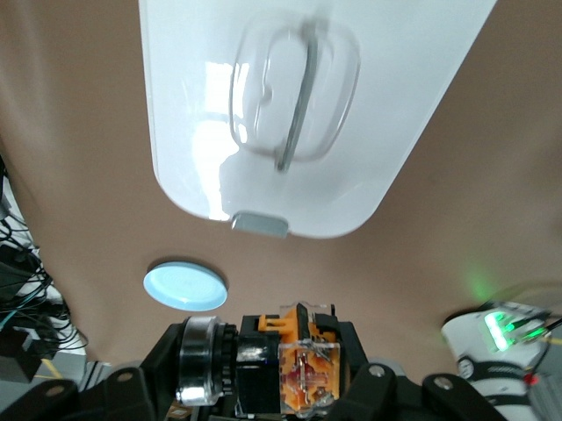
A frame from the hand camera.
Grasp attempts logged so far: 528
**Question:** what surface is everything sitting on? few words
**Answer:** A plain brown tabletop

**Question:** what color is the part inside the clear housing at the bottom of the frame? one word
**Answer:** Orange

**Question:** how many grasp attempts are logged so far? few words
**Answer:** 528 grasp attempts

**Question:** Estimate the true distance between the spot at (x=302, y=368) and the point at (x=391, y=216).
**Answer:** 490 millimetres

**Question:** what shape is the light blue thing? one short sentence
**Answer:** It's a flat-looking round disc.

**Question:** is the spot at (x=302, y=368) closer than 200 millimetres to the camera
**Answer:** yes

